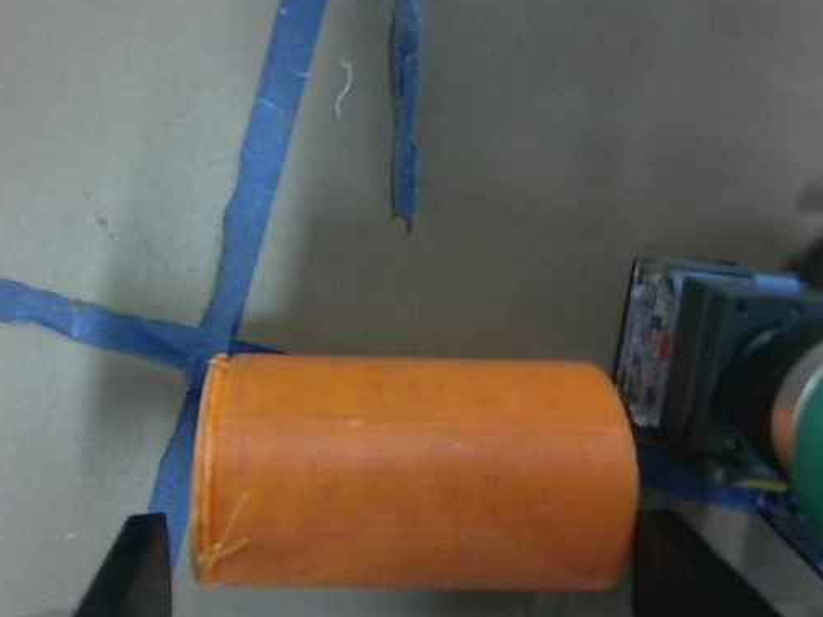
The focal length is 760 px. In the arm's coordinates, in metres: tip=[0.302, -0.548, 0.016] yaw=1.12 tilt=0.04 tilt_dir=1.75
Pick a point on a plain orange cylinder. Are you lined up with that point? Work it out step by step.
Plain orange cylinder: at (412, 469)
Spot straight below the gripper: (393, 527)
Gap right in the picture ≈ 0.001 m
Gap up in the picture ≈ 0.021 m
Picture right, in the arm's axes = (cos(yaw), sin(yaw)) = (cos(1.12), sin(1.12)) = (0.436, 0.900)
Picture up, in the arm's axes = (-sin(yaw), cos(yaw)) = (-0.900, 0.436)
Move = gap right · picture right + gap up · picture up = 0.001 · (0.436, 0.900) + 0.021 · (-0.900, 0.436) = (-0.018, 0.010) m
New position = tip + move = (0.302, -0.548) + (-0.018, 0.010) = (0.284, -0.538) m
Length of the move = √((-0.018)² + 0.010²) = 0.021 m
Lined up (within 0.02 m)? 0.021 ≥ 0.02, so no
